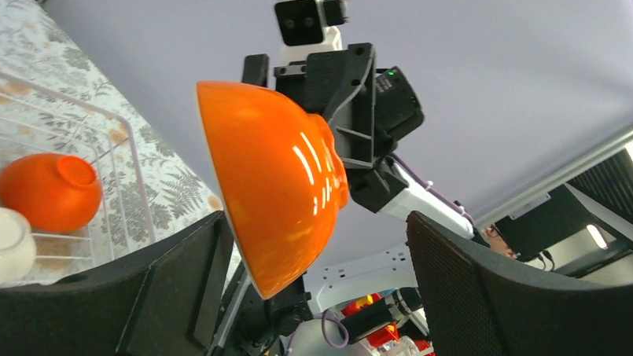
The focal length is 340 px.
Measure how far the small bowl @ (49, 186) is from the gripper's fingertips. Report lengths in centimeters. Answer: 40.6 cm
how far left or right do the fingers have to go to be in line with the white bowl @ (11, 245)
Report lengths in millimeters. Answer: 306 mm to the left
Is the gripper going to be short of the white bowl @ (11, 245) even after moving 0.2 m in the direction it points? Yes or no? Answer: no
